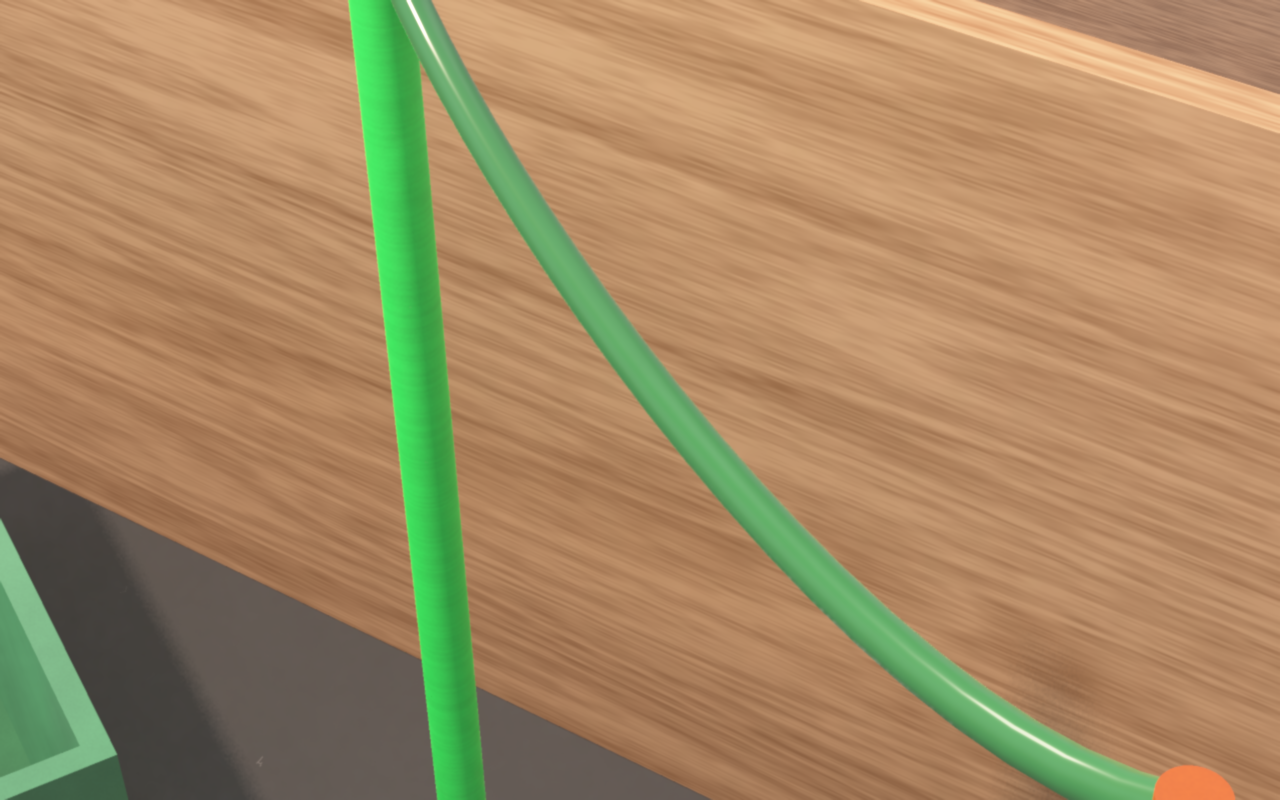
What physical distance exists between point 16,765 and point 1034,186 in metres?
0.464

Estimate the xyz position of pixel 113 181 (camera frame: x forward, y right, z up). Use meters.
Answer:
(1.112, -0.245, 0.102)

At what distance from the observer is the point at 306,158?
1024 millimetres

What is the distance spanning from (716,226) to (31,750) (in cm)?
33.4

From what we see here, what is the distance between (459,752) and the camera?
80.3 centimetres

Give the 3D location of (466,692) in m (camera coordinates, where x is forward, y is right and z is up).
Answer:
(0.785, -0.057, -0.096)

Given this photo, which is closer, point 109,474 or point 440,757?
point 440,757

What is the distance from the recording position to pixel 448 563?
742 millimetres

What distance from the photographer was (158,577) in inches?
40.74

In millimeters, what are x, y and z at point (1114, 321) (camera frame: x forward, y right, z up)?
(833, 166, 27)

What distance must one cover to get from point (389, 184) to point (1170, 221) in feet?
0.942

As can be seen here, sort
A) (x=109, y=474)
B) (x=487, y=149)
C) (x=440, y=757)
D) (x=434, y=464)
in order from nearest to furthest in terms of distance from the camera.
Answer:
1. (x=487, y=149)
2. (x=434, y=464)
3. (x=440, y=757)
4. (x=109, y=474)

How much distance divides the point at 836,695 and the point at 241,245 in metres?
0.336

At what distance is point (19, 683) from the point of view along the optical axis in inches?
34.30

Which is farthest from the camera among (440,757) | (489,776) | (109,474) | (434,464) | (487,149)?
(109,474)

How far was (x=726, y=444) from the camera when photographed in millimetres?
507

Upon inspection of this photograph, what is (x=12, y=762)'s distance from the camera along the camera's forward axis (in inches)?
37.63

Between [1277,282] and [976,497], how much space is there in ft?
0.579

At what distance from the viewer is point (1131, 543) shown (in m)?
0.892

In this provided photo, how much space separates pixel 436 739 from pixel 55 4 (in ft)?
1.410

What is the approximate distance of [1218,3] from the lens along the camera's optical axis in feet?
8.908

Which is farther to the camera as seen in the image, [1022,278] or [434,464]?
[1022,278]

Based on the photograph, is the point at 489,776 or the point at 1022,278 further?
the point at 489,776
